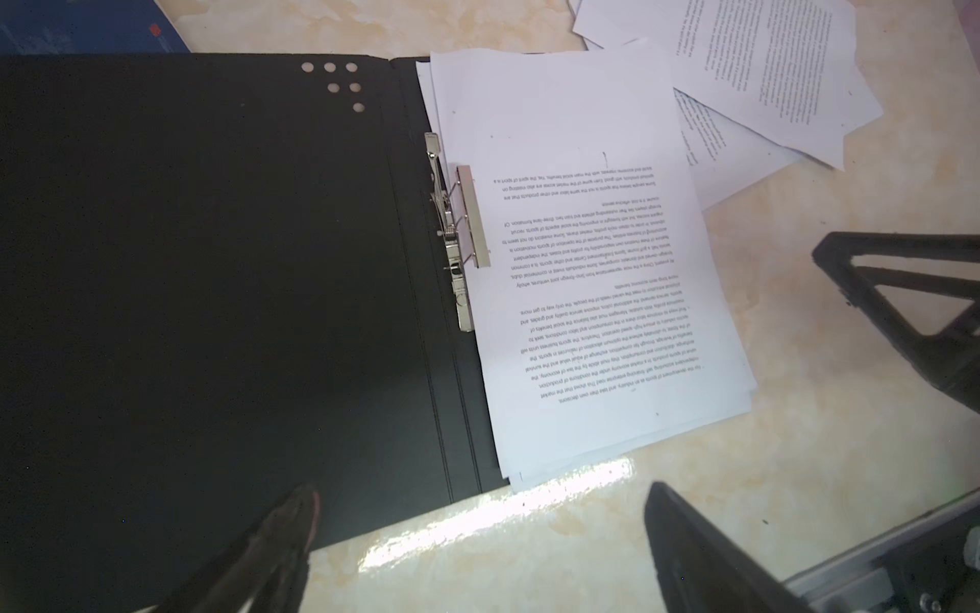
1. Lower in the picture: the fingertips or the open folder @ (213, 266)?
the fingertips
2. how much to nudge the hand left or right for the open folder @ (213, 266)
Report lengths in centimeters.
left by 16.2 centimeters
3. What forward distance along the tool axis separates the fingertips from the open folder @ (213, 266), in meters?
0.141 meters
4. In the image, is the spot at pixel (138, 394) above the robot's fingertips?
yes
